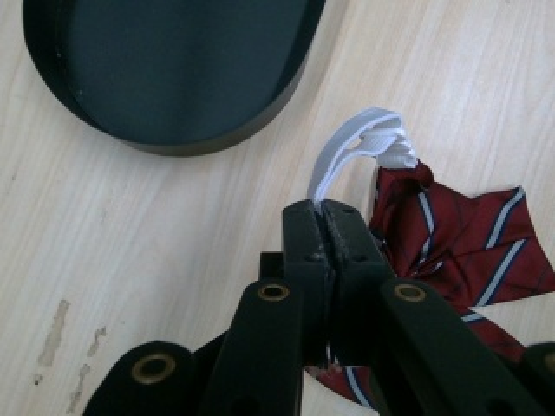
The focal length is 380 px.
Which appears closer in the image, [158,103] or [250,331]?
[250,331]

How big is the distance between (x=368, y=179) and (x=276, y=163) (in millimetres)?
54

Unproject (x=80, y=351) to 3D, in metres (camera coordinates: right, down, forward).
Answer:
(-0.113, 0.082, 0.216)

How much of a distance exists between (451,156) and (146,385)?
0.698ft

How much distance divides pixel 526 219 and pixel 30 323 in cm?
29.1

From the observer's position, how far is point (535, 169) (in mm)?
218

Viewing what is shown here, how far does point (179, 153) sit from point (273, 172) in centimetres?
5.4

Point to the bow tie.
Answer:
(460, 238)

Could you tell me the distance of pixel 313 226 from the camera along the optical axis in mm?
95

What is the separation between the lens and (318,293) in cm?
8.0

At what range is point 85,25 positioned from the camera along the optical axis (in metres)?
0.224

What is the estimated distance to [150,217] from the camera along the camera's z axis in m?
0.220

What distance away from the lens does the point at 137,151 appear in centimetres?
22.3

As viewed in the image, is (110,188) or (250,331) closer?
(250,331)

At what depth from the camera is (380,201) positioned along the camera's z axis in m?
0.212

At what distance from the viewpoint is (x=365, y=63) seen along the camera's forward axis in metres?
0.223

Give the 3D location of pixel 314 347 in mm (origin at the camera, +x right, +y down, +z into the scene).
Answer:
(8, 30, 81)
